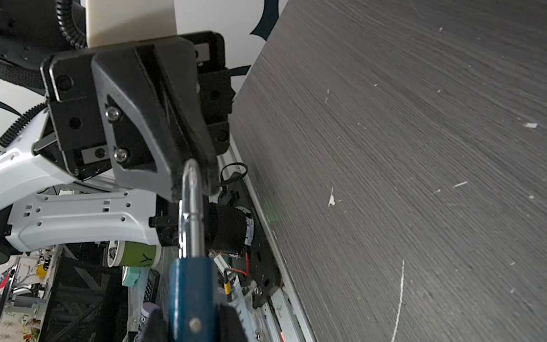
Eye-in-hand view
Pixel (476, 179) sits 12 inches from the camera.
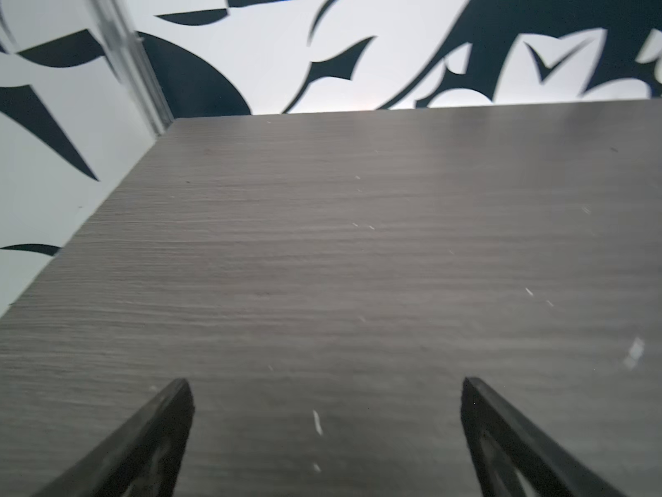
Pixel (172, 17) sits 14 inches from the camera.
